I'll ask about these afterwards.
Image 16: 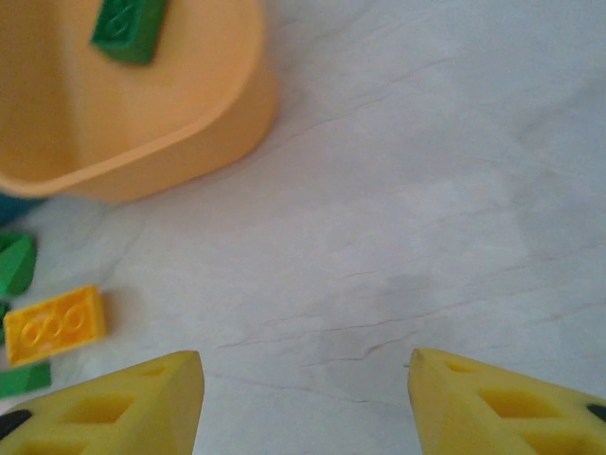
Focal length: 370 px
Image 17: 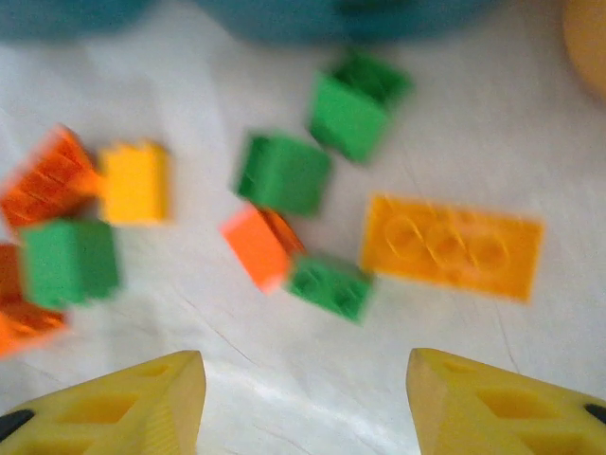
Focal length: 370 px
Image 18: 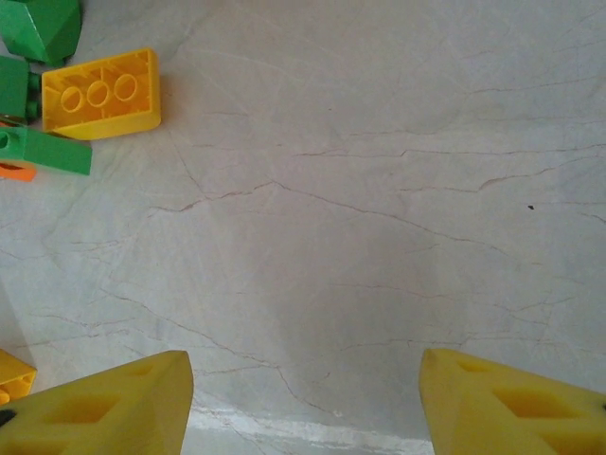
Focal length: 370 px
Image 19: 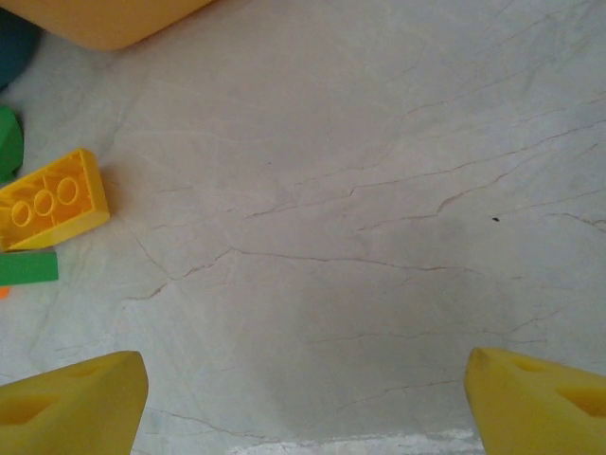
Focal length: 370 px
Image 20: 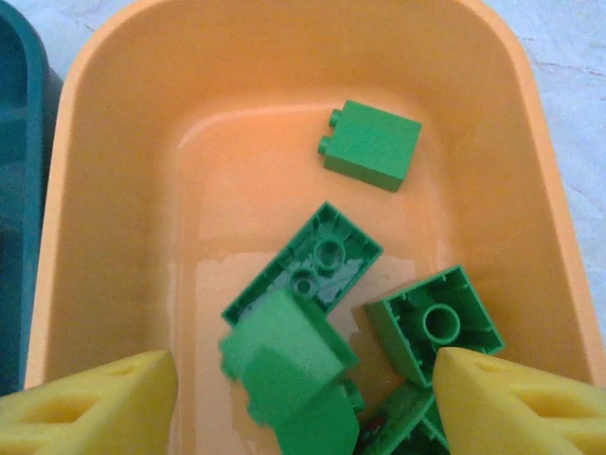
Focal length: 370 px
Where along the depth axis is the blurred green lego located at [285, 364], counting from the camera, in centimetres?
around 12.4 centimetres

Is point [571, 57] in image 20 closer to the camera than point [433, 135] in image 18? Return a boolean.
false

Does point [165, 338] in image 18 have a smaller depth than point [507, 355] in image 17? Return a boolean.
false

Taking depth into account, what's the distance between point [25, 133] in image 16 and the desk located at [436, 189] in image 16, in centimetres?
around 23.5 centimetres

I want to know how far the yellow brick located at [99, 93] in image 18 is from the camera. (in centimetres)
around 18.1 centimetres

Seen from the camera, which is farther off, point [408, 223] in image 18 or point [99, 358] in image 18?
point [99, 358] in image 18

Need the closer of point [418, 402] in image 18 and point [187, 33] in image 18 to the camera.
point [418, 402] in image 18

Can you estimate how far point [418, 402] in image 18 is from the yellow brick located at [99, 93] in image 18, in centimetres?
around 20.5 centimetres

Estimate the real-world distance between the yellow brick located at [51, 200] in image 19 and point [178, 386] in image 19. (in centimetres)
around 11.0 centimetres

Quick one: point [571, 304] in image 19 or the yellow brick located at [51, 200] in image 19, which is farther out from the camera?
the yellow brick located at [51, 200] in image 19

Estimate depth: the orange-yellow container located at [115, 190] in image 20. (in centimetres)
around 14.9 centimetres

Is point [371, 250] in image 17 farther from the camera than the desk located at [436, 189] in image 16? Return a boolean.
false

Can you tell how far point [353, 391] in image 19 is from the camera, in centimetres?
around 15.1 centimetres

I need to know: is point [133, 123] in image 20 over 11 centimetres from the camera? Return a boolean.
true

